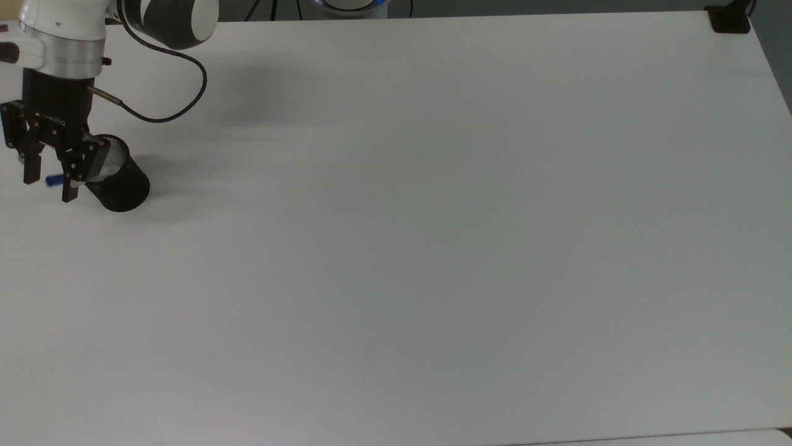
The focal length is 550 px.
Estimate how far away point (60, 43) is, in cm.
60.9
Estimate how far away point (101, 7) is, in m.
0.62
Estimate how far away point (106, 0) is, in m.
0.62
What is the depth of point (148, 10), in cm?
65.2
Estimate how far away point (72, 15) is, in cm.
60.2
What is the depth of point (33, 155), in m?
0.72
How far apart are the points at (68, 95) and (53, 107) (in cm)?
2.2
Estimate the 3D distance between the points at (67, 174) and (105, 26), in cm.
19.7
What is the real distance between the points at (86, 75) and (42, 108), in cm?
6.5
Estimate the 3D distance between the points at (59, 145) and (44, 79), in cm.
8.6
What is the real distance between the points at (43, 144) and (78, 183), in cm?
6.2
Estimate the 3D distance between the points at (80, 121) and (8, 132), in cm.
10.9
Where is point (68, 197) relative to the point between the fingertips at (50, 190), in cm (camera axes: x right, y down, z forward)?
3.1, 1.0, -1.1
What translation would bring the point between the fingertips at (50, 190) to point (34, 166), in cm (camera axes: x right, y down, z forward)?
-1.5, -3.1, -0.9
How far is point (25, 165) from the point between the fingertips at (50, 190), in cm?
4.3
